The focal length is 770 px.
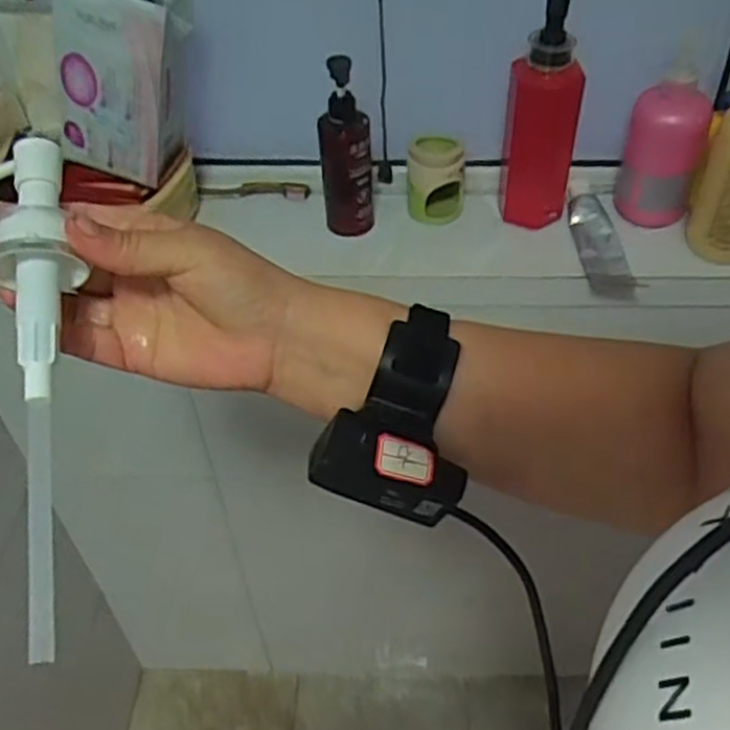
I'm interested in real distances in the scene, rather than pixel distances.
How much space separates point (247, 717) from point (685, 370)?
1204mm

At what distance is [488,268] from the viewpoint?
745mm

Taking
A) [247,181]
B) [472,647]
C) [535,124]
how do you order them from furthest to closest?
1. [472,647]
2. [247,181]
3. [535,124]

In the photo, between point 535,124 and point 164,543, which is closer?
point 535,124

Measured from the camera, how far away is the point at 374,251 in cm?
76.9

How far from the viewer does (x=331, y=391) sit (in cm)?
37.9

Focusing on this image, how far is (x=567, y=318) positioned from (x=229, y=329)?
19.27 inches

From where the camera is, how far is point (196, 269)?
1.155 feet

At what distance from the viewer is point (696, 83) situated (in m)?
0.671

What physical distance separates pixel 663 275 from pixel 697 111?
6.11 inches

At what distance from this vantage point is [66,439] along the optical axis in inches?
37.08

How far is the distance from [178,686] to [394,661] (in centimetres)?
38.1

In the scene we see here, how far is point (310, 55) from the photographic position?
107.0 cm

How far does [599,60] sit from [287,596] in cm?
90.2

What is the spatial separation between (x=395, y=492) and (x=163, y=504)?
29.29 inches

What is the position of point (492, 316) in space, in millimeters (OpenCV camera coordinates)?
(131, -51, 787)

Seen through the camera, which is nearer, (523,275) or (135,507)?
(523,275)

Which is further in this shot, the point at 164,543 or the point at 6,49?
the point at 164,543

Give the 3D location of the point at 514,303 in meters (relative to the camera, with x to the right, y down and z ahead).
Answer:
(0.151, -0.062, 0.768)

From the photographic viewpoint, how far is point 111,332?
1.281 feet

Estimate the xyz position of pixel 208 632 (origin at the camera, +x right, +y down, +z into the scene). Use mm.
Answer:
(-257, 442, 1316)

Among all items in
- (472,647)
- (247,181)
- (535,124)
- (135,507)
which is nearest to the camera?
(535,124)

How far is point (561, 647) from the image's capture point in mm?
1317
